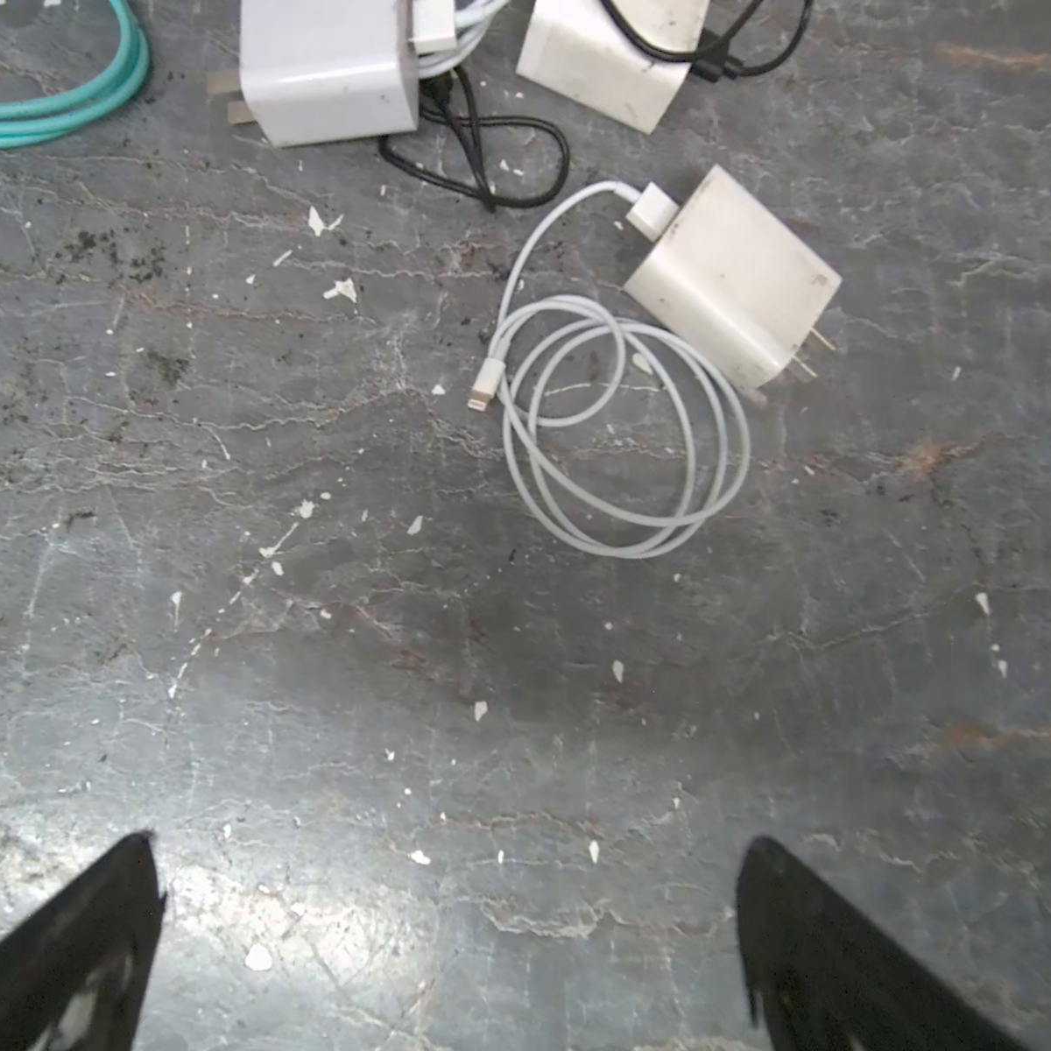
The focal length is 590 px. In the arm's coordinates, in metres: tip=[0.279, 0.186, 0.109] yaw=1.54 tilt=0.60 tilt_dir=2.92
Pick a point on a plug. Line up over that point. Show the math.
Plug: at (737, 286)
Where the gripper would land: (406, 726)
Gap right in the picture ≈ 0.109 m
Gap up in the picture ≈ 0.135 m
Picture right, in the arm's axes = (cos(yaw), sin(yaw)) = (cos(1.54), sin(1.54)) = (0.031, 1.000)
Picture up, in the arm's axes = (-sin(yaw), cos(yaw)) = (-1.000, 0.031)
Move = gap right · picture right + gap up · picture up = 0.109 · (0.031, 1.000) + 0.135 · (-1.000, 0.031) = (-0.132, 0.113) m
New position = tip + move = (0.279, 0.186) + (-0.132, 0.113) = (0.147, 0.299) m
Distance to move = √((-0.132)² + 0.113²) = 0.174 m
Lined up to begin with (within 0.02 m)? 0.174 ≥ 0.02, so no
